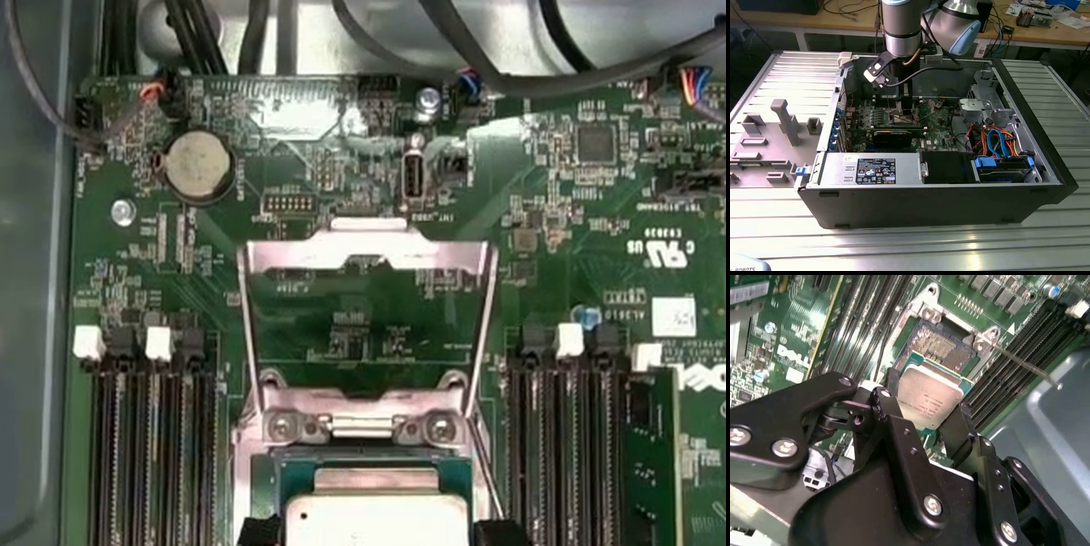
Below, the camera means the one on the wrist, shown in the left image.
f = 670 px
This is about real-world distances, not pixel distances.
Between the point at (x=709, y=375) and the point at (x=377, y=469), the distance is 0.113 metres.
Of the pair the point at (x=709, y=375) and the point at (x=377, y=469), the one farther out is the point at (x=709, y=375).
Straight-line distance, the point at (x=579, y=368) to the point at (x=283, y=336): 0.087 metres.
